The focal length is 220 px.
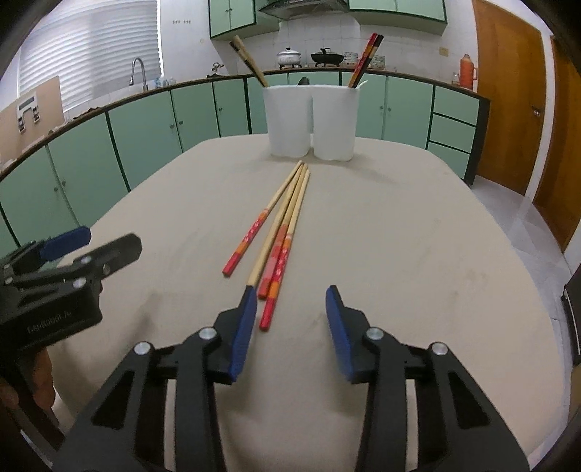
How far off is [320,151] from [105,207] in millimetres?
1409

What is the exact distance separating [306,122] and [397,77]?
1.498 m

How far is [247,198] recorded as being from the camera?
10.09 inches

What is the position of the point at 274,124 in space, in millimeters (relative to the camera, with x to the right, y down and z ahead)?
(-29, -184, 328)

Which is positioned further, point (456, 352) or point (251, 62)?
point (251, 62)

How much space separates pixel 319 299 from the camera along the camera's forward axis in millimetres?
144

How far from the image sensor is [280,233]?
193mm

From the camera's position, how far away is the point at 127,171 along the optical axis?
43.39 inches

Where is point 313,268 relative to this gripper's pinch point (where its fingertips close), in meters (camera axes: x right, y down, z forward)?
(0.015, -0.014, 0.038)

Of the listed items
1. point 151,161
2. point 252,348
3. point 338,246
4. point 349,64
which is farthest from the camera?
point 349,64

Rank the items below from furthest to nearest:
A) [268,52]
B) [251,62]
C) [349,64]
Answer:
[268,52]
[349,64]
[251,62]

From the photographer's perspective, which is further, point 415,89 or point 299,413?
point 415,89

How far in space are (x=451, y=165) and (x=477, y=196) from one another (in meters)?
0.322

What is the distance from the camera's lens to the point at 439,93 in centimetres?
107.7

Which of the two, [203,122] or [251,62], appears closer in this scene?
[251,62]

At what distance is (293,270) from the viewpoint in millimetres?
166

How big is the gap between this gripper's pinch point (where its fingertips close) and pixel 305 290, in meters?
0.024

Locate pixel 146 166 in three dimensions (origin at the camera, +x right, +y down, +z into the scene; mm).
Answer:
(-978, -484, 1214)

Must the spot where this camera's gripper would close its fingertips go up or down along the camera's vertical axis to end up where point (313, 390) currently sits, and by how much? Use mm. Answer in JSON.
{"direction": "down", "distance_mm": 44}

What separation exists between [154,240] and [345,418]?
0.750 ft

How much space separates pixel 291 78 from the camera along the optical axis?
5.096 feet

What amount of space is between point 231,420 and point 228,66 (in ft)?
9.746

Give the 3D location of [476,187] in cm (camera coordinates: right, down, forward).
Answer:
(159.7, -43.7, 140.1)

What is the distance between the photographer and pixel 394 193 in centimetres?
25.4

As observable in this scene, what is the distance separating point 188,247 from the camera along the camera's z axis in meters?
0.191

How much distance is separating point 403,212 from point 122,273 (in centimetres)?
29.6

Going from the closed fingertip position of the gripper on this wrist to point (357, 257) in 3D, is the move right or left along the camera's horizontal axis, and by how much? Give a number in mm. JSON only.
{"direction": "right", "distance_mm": 51}
